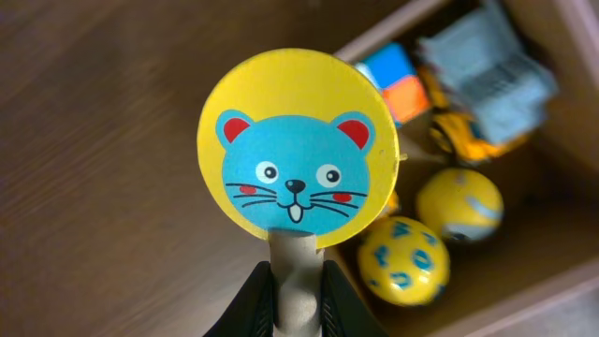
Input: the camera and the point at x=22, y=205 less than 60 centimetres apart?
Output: Yes.
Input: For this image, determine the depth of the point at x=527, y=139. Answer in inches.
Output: Around 9.8 inches.
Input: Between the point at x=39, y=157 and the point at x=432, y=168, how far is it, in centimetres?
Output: Around 38.1 centimetres.
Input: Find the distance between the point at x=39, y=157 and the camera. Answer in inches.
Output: Around 11.9 inches.
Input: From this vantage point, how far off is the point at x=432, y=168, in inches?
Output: Around 10.4 inches.
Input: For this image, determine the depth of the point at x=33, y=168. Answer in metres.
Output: Around 0.306 metres.
